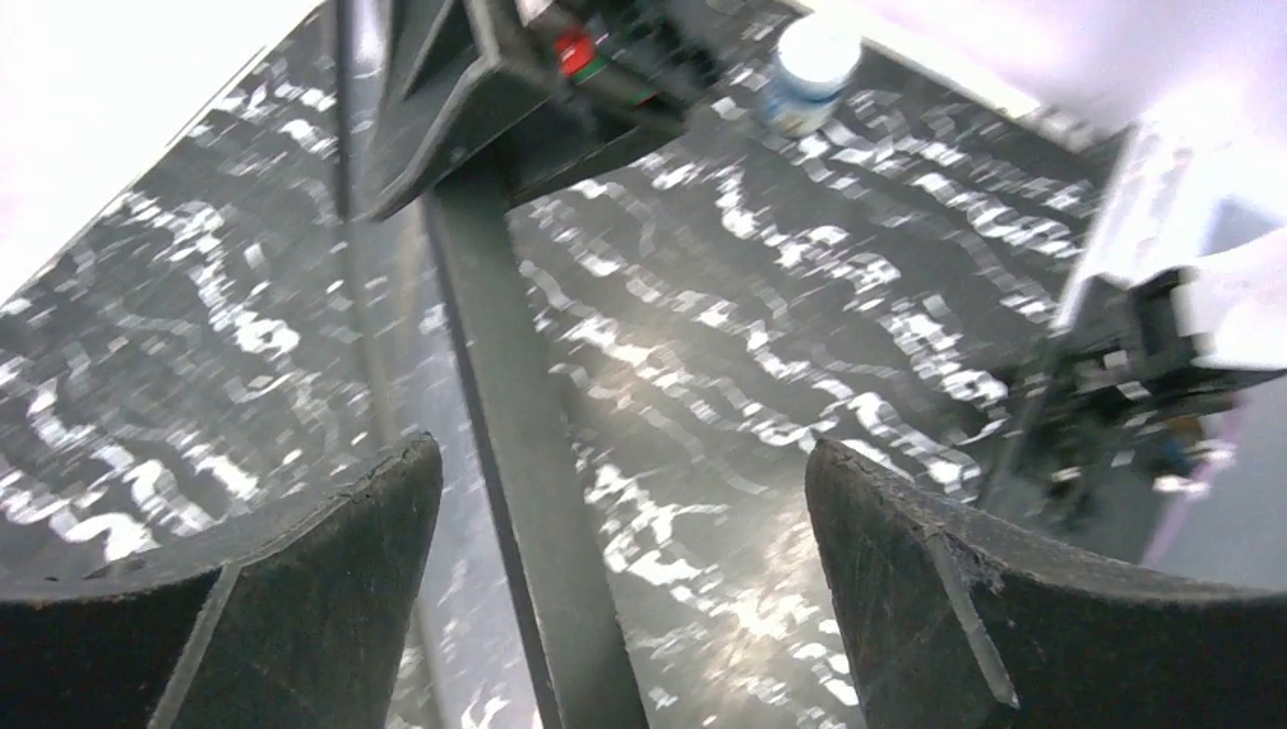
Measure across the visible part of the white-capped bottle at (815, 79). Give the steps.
Physical span ≈ 6.5 cm
Opposite edges: (771, 57), (841, 92)
Apparent span = √((841 − 771)² + (92 − 57)²) = 78 px
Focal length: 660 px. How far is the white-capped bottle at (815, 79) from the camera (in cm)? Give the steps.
Distance = focal length × physical span / apparent span = 660 × 6.5 / 78 = 55.0 cm
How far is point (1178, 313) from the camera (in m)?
0.403
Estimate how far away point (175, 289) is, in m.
0.507
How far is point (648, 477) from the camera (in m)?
0.485
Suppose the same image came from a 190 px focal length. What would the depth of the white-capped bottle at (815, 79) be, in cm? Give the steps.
Distance = focal length × physical span / apparent span = 190 × 6.5 / 78 = 15.8 cm
